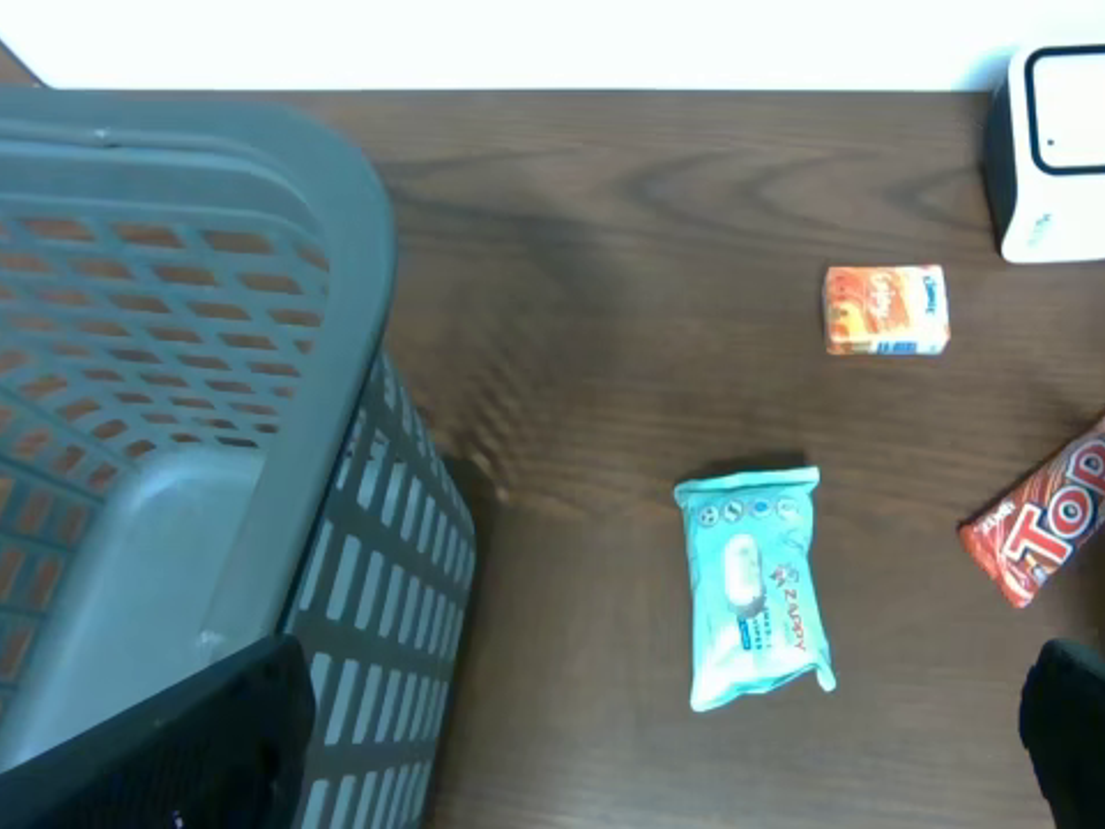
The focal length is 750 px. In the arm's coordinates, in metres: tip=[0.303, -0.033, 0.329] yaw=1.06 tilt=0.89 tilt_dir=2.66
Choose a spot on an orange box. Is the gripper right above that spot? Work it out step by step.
Orange box: at (882, 300)
Going straight down, the gripper lands at: (678, 745)
Error right in the image ≈ 0.129 m
Error up in the image ≈ 0.261 m
Image right, in the arm's axes = (cos(yaw), sin(yaw)) = (cos(1.06), sin(1.06)) = (0.489, 0.872)
Image up, in the arm's axes = (-sin(yaw), cos(yaw)) = (-0.872, 0.489)
Move = error right × image right + error up × image up = 0.129 × (0.489, 0.872) + 0.261 × (-0.872, 0.489) = (-0.165, 0.240) m
New position = tip + move = (0.303, -0.033) + (-0.165, 0.240) = (0.138, 0.207) m
Distance to move = √((-0.165)² + 0.240²) = 0.291 m
Lined up (within 0.02 m)? 0.291 ≥ 0.02, so no
